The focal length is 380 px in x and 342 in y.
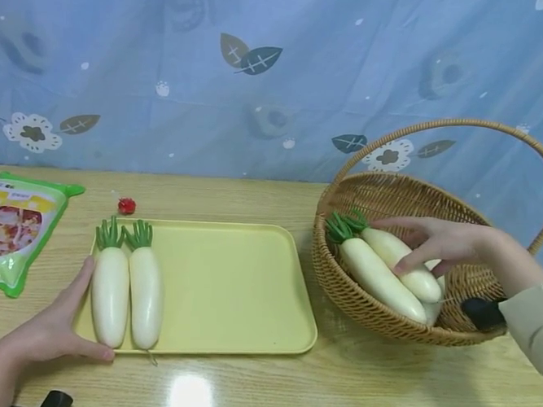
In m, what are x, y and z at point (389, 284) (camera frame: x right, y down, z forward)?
(0.133, 0.102, 0.473)

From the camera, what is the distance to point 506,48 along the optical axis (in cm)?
59.5

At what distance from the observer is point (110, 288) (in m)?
0.458

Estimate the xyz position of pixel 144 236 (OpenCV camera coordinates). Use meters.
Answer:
(-0.182, 0.052, 0.530)

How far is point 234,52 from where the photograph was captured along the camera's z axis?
50.6cm

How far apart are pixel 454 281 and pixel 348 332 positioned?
0.177m

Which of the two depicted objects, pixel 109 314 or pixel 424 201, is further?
pixel 424 201

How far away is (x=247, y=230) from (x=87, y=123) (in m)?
0.322

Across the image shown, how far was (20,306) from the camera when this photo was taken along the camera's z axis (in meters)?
0.454

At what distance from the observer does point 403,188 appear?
642 mm

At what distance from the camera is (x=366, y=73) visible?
58.1 cm

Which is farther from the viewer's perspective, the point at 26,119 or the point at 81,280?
the point at 26,119

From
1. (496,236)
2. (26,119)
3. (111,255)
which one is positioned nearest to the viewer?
(496,236)

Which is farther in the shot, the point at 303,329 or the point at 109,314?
the point at 303,329

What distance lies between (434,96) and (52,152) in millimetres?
640

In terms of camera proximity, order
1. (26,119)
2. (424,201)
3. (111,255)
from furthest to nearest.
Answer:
(424,201) → (26,119) → (111,255)

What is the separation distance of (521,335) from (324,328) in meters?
0.221

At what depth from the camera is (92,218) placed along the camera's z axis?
572mm

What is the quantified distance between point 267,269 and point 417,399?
0.785ft

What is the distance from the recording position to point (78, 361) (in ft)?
1.421

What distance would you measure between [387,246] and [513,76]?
37.2 cm

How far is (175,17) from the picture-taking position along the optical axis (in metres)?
0.467

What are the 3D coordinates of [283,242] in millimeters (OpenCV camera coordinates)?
(16, 67, 612)
